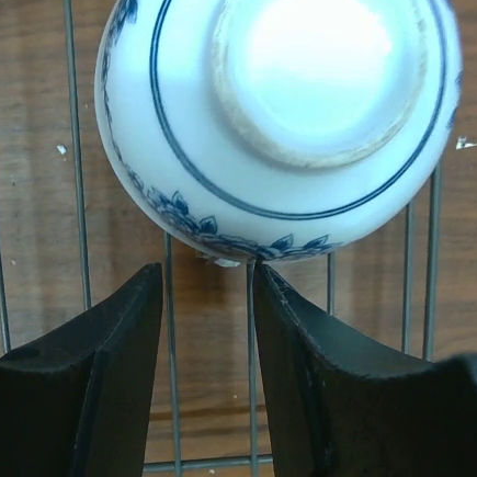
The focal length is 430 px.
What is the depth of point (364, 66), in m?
0.094
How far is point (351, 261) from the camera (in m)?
0.188
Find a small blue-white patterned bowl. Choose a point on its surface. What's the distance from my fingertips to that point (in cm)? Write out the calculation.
Where the fingertips would meet: at (206, 272), depth ≈ 14.9 cm
Small blue-white patterned bowl: at (279, 87), depth ≈ 9.4 cm
Forward = object depth − fingertip depth = 9.4 − 14.9 = -5.5 cm
Right of the fingertips ≈ 1.6 cm
Down from the fingertips ≈ -4.7 cm
Total distance = √(forward² + right² + down²) = √((-5.5)² + 1.6² + (-4.7)²) = 7.4 cm
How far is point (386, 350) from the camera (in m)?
0.075
